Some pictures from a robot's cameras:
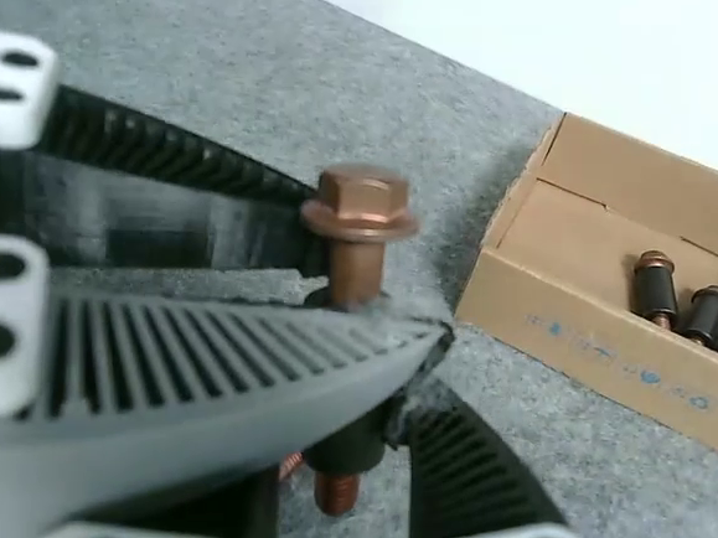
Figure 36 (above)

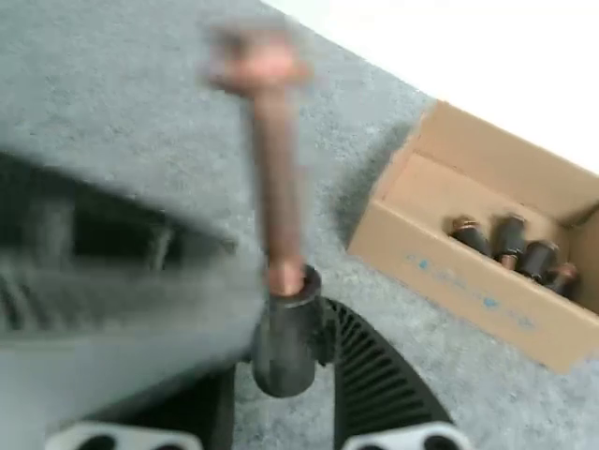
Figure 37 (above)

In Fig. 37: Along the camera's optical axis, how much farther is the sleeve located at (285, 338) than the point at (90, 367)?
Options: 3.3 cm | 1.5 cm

3.3 cm

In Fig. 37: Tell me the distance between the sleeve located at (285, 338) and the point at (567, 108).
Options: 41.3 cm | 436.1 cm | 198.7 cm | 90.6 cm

41.3 cm

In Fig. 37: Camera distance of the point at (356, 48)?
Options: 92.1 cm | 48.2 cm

48.2 cm

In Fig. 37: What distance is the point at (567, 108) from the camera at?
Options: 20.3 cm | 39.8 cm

39.8 cm

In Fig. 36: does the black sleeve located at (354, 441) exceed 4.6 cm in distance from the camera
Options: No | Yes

Yes

